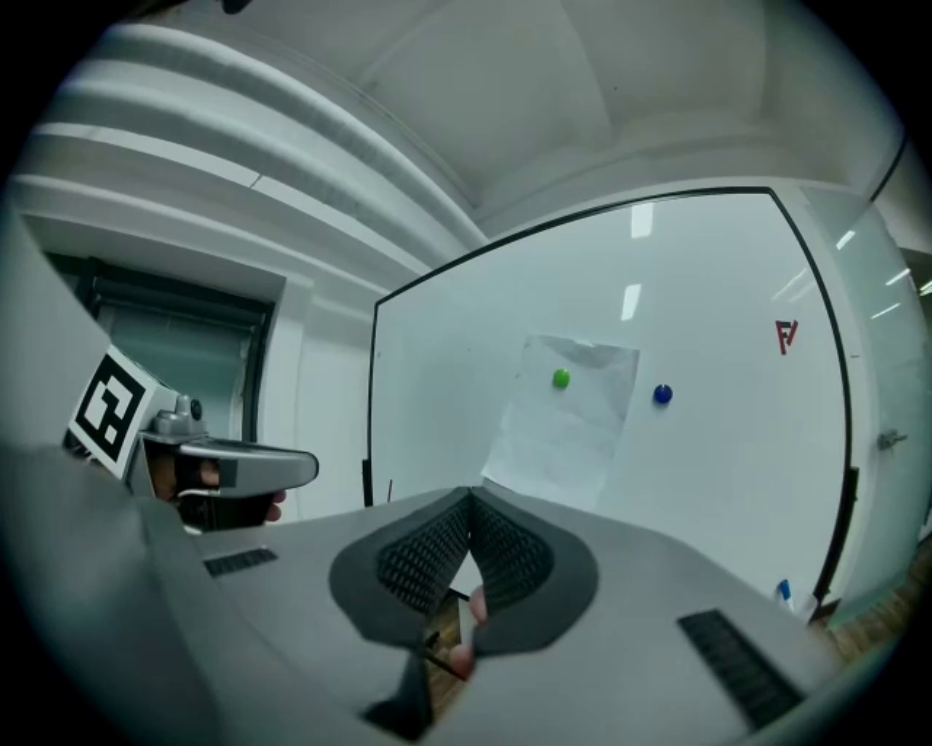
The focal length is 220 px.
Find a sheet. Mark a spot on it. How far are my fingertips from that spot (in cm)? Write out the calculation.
Where the fingertips would meet: at (456, 479), depth ≈ 10.7 cm
Sheet: at (564, 421), depth ≈ 36.6 cm
Forward = object depth − fingertip depth = 36.6 − 10.7 = 25.9 cm
Right of the fingertips ≈ 17.3 cm
Down from the fingertips ≈ 2.7 cm
Straight-line distance = √(forward² + right² + down²) = √(25.9² + 17.3² + 2.7²) = 31.3 cm
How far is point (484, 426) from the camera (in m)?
0.454
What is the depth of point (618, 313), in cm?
33.5
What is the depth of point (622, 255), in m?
0.336
